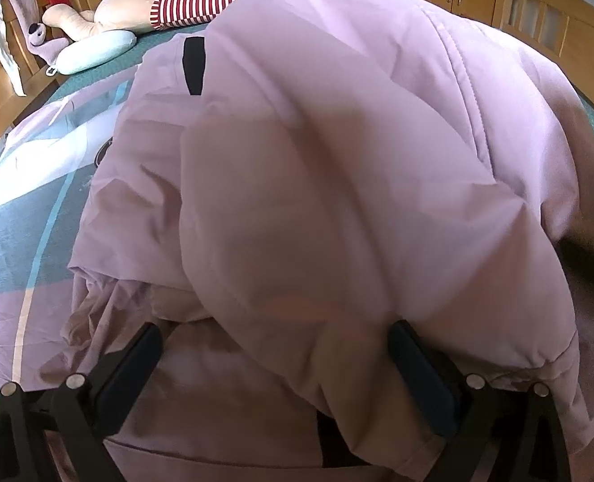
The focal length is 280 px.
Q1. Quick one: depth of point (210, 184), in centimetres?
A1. 9.3 cm

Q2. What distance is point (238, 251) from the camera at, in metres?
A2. 0.088 m

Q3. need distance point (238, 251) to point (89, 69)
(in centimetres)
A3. 91.9 cm

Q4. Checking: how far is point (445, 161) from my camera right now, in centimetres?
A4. 8.9 cm

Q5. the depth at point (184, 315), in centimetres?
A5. 11.2 cm

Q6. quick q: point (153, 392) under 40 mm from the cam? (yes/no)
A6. No

